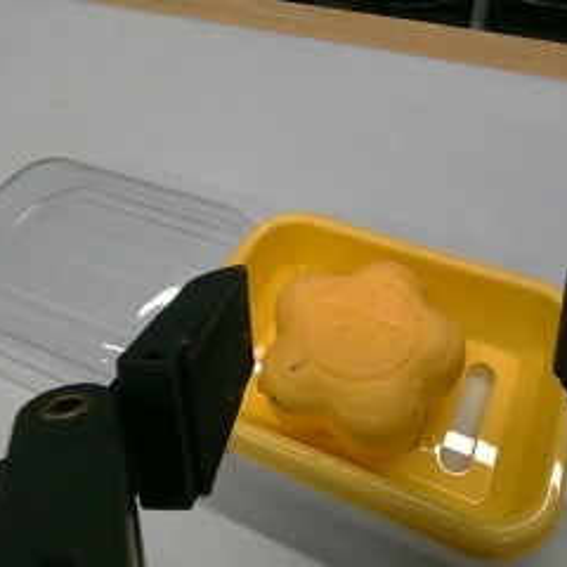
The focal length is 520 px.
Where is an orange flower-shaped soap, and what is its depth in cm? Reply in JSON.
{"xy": [365, 355], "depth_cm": 15.1}
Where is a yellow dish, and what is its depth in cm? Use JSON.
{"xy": [516, 360], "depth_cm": 18.9}
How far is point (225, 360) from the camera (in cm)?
8.2
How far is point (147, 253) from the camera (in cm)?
23.8
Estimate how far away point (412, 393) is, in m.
0.148
